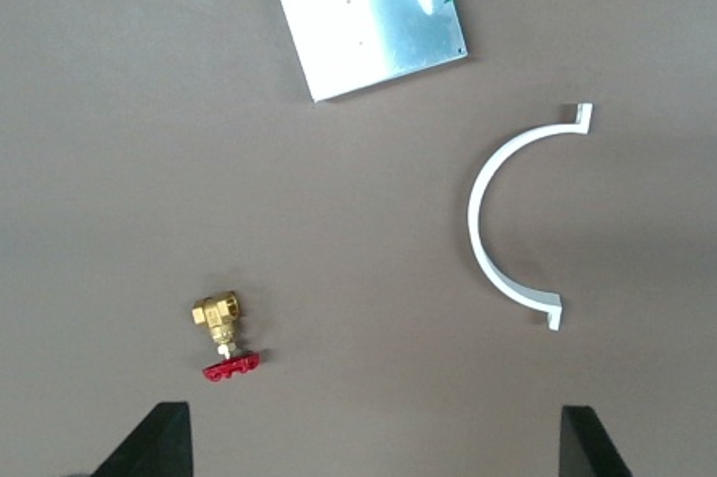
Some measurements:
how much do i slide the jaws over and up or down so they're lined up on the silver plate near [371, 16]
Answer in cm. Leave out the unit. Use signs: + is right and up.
[-2.4, 17.9]

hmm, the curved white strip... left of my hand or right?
right

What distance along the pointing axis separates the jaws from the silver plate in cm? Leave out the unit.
34.9

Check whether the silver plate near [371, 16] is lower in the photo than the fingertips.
no

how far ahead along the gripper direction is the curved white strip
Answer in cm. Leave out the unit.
38.5

